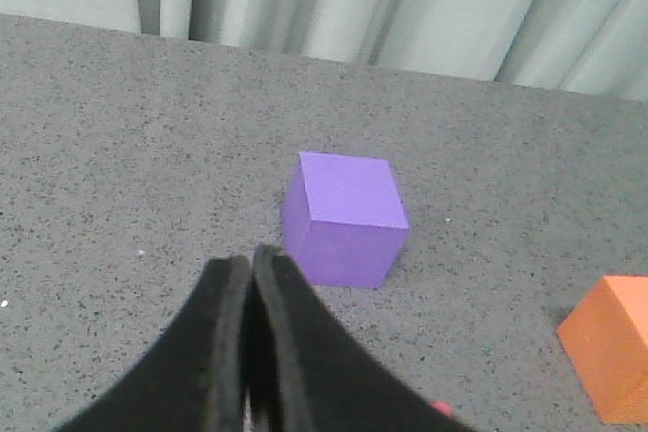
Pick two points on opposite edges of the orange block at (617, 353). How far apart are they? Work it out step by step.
Physical span: about 8.3 cm
Edge pixels: (617, 276), (617, 423)
Span in the image = 423 - 276 = 147 px
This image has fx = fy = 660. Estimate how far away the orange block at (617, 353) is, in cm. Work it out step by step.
Depth = focal length * physical span / span in the image = 660 * 8.3 / 147 = 37.3 cm
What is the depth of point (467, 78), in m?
0.652
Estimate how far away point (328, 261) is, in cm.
40.9
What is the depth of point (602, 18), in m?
0.621
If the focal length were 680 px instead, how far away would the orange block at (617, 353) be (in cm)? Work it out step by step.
Depth = focal length * physical span / span in the image = 680 * 8.3 / 147 = 38.4 cm
